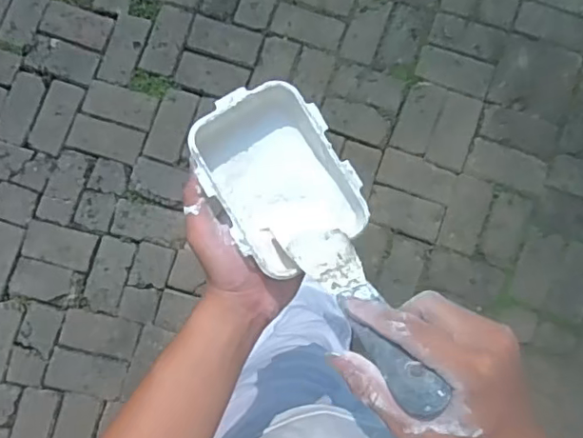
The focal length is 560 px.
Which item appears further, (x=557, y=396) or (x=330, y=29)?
(x=330, y=29)

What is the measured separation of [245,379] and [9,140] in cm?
116.1

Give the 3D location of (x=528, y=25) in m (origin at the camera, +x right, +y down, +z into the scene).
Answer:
(0.646, -0.528, 1.535)

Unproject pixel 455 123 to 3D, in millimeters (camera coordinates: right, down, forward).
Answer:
(434, -253, 1492)

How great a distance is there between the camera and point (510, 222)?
4.763ft

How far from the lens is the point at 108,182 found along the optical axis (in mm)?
1501

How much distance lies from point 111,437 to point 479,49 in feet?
4.726

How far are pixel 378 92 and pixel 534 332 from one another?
73.2 cm

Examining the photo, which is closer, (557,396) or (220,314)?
(220,314)

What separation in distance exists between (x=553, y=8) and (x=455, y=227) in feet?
2.198

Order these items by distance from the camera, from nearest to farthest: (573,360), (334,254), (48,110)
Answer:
1. (334,254)
2. (573,360)
3. (48,110)

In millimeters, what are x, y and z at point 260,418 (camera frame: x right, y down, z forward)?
(-32, 206, 583)

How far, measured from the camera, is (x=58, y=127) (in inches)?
59.96

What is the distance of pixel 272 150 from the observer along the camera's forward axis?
0.467 meters

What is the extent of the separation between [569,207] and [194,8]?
113.5 cm

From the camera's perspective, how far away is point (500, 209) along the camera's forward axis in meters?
1.458

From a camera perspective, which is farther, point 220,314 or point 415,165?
point 415,165

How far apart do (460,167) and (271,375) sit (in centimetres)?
97.7

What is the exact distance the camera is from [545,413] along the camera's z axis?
1.417 metres

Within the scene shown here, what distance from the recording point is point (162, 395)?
398mm

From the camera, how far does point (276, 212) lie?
46.3cm

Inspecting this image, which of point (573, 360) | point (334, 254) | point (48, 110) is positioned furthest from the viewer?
point (48, 110)

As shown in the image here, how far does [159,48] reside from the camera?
154.3cm
